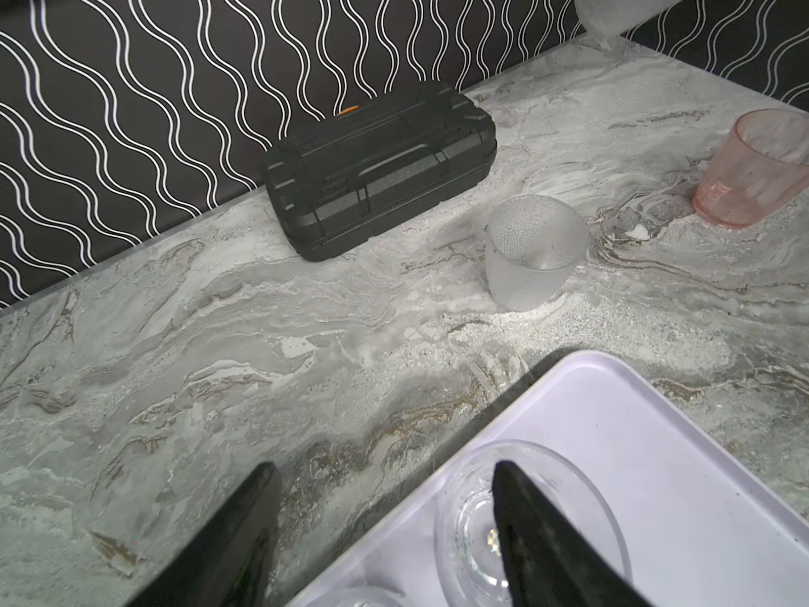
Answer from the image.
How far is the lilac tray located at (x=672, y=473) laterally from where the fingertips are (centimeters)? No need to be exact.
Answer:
19 cm to the right or so.
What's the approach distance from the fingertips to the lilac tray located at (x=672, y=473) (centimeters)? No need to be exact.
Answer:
9 cm from the fingertips.
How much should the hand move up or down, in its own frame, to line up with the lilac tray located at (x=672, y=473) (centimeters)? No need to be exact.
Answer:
You'd move 12 cm down.
